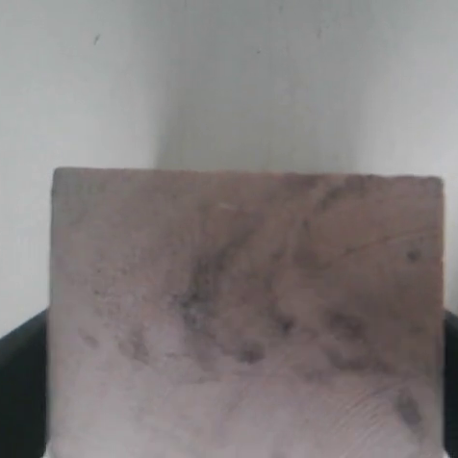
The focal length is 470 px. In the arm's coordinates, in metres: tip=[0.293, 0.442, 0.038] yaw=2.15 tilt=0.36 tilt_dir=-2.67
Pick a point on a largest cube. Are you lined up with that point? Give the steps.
Largest cube: pixel (248, 303)
Spot straight below the gripper: (252, 340)
Error right in the picture: about -0.003 m
Error up in the picture: about 0.015 m
Picture right, in the arm's axes = (cos(yaw), sin(yaw)) = (cos(2.15), sin(2.15)) = (-0.547, 0.837)
Picture up, in the arm's axes = (-sin(yaw), cos(yaw)) = (-0.837, -0.547)
Move = error right * picture right + error up * picture up = -0.003 * (-0.547, 0.837) + 0.015 * (-0.837, -0.547) = (-0.011, -0.011) m
New position = tip + move = (0.293, 0.442) + (-0.011, -0.011) = (0.282, 0.431) m
Length of the move = sqrt((-0.011)^2 + (-0.011)^2) = 0.016 m
Lined up (within 0.02 m)? 0.016 < 0.02, so yes
